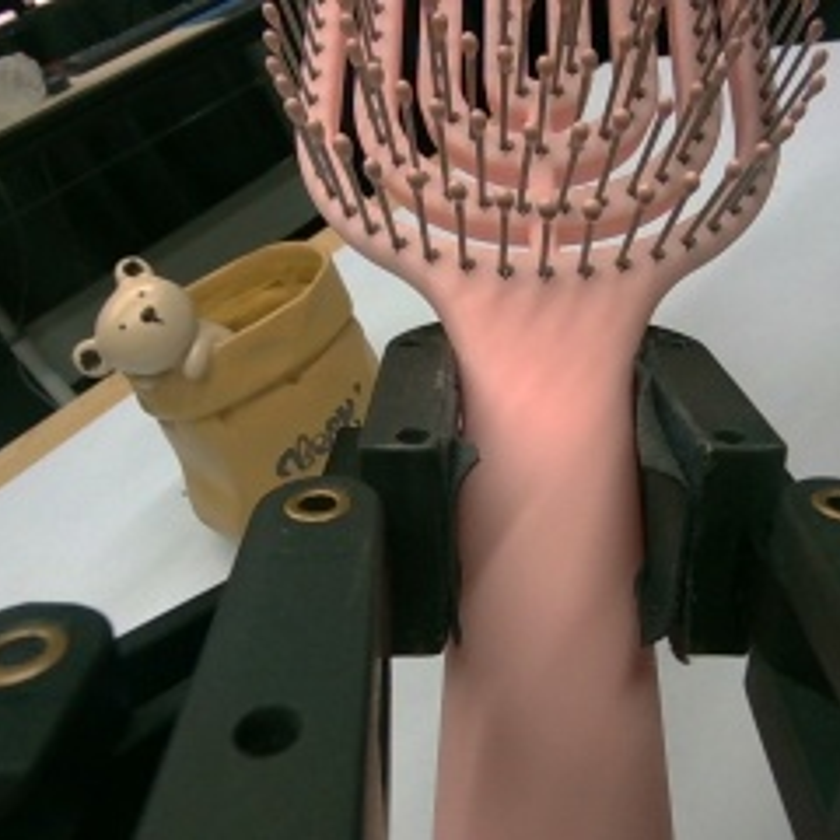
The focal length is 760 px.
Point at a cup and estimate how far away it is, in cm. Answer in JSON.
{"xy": [257, 393], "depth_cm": 23.1}
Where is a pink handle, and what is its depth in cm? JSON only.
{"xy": [551, 456], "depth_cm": 9.5}
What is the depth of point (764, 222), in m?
0.324
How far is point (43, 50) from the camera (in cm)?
139.2
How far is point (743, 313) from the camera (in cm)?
28.1
